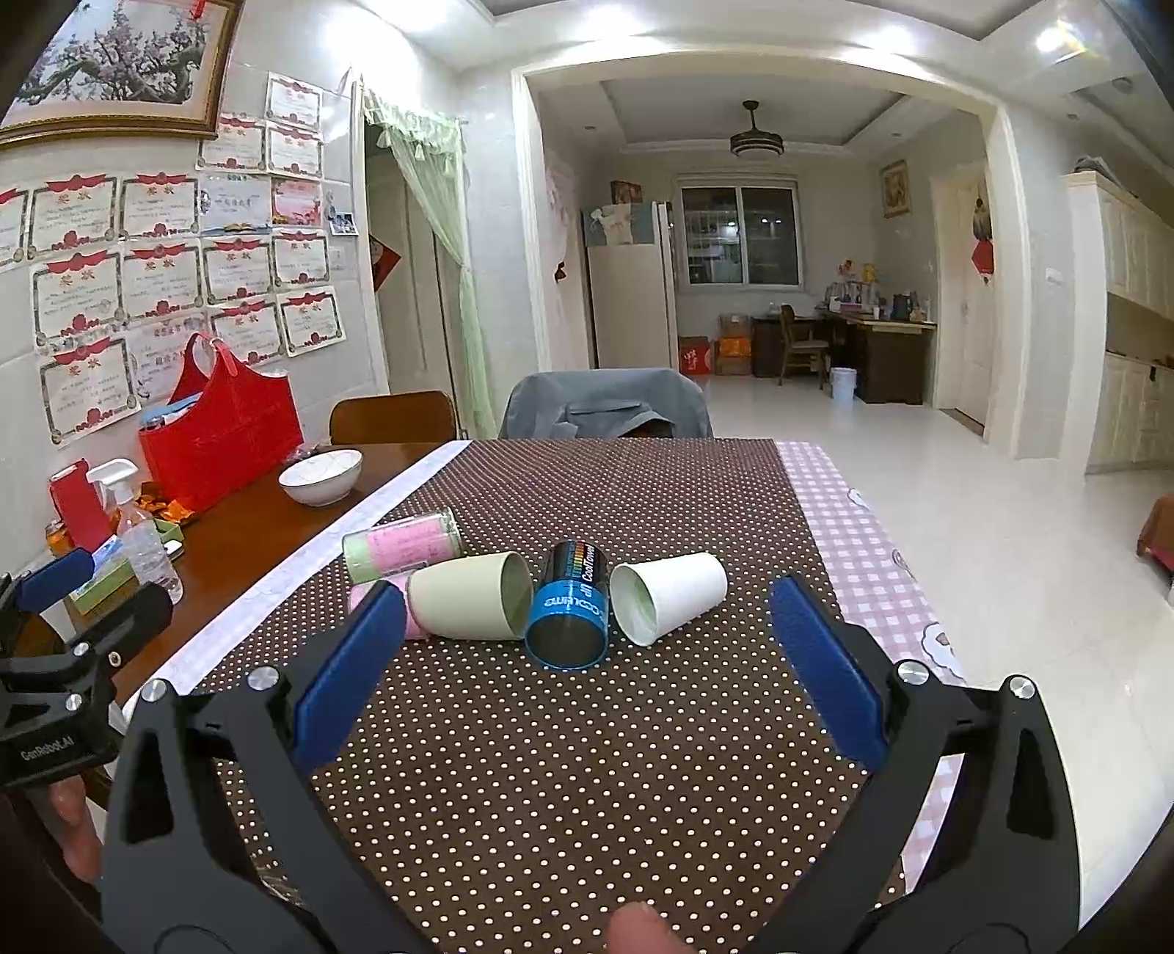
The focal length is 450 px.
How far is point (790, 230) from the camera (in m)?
4.270
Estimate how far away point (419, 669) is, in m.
0.339
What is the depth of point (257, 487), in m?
0.783
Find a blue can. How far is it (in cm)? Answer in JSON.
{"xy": [569, 615], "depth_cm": 32.0}
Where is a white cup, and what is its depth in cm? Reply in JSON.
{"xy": [668, 596], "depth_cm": 34.0}
